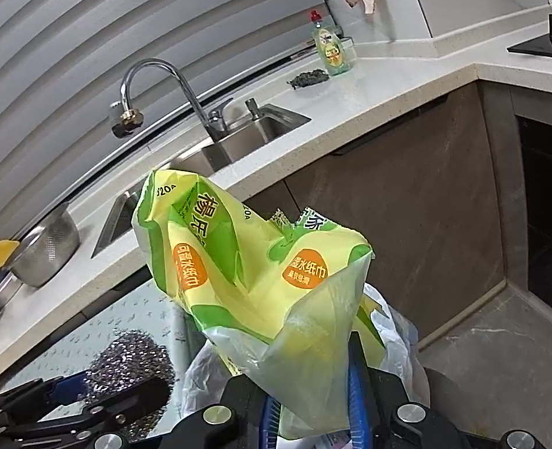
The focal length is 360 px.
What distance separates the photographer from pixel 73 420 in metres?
0.13

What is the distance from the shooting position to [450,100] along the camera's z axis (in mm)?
702

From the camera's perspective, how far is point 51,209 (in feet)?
3.74

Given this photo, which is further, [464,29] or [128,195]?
[128,195]

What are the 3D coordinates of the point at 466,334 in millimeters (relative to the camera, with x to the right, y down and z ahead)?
(609, 347, 1000)

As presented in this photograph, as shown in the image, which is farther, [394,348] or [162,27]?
[162,27]

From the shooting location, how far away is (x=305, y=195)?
2.321 ft

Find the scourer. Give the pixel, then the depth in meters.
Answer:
(126, 361), 0.198 meters

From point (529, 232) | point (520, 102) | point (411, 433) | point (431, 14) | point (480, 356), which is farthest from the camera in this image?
point (480, 356)

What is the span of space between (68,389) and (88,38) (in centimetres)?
116.4

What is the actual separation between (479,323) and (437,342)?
0.15m

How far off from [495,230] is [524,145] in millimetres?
316

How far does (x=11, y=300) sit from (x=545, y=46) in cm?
163.0

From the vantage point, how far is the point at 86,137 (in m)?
1.10

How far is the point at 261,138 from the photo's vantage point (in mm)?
1073

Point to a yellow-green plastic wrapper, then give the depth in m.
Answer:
(253, 285), 0.122 m

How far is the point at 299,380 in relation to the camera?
0.296 ft

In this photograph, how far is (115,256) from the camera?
0.66 m

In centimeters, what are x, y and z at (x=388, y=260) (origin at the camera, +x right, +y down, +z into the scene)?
(26.9, 8.5, 83.2)
